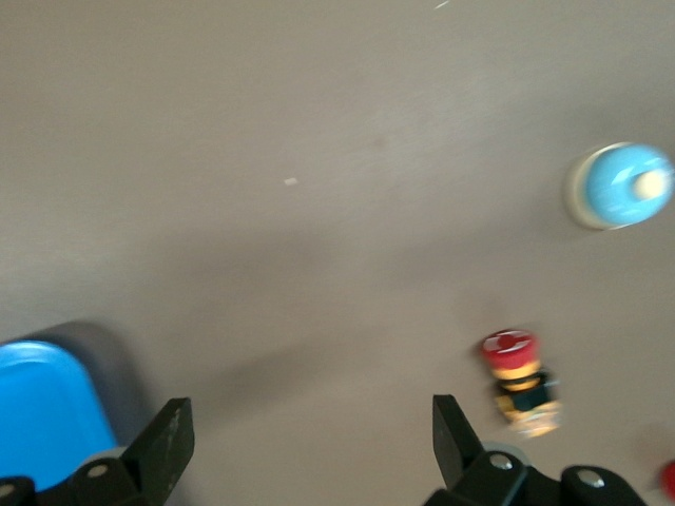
what depth is pixel 74,110 at
Use millimeters. Return JSON.
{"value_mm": 279}
Find out if pixel 560,43 is farther than 700mm from the camera
Return JSON.
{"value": false}
Estimate how far from the lens pixel 349,74 is. Use millimeters. Return JSON.
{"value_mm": 293}
How far off is pixel 146,79 from whoever took this picture in millimeters? Return JSON.
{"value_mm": 281}
depth of pixel 42,174
Use millimeters. Return JSON.
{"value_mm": 281}
How far away does pixel 449,136 sit from the point where this was shot in millimeters? Return JSON.
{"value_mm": 306}
So how far away from us is pixel 84,191 in this picture in millimeters? Return JSON.
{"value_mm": 285}
